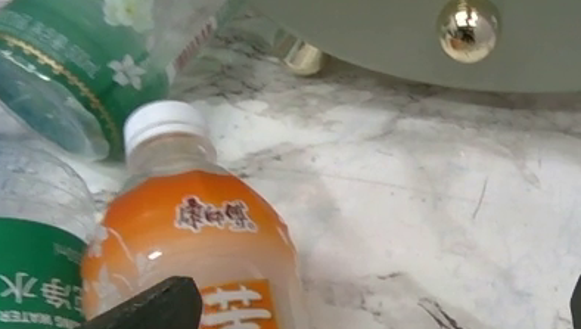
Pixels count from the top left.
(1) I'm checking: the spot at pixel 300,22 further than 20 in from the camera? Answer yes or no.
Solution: No.
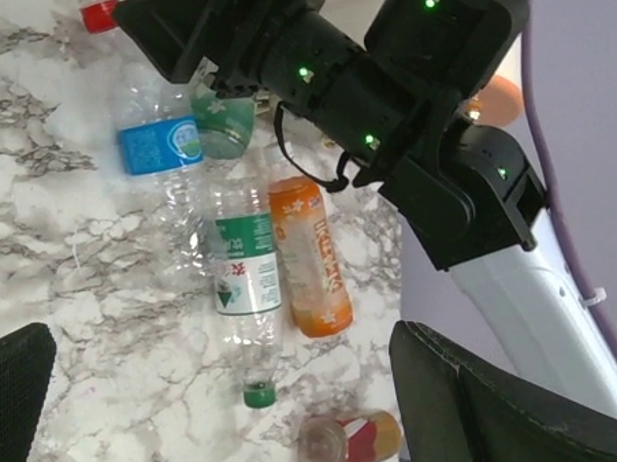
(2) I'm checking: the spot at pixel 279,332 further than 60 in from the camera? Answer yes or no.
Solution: No.
